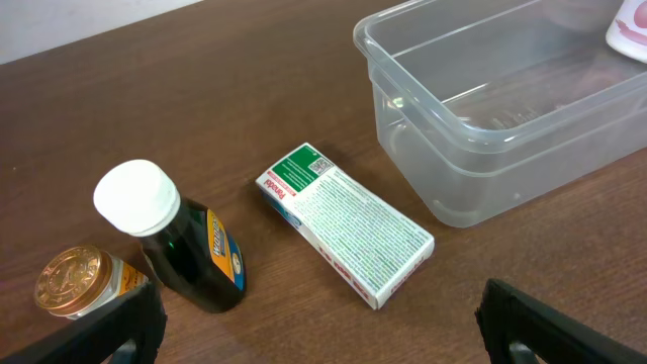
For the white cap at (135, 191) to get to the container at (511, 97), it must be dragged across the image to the right.
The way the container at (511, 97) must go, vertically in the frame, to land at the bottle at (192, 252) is down.
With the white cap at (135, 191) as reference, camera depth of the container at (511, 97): farther.
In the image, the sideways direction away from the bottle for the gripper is right.
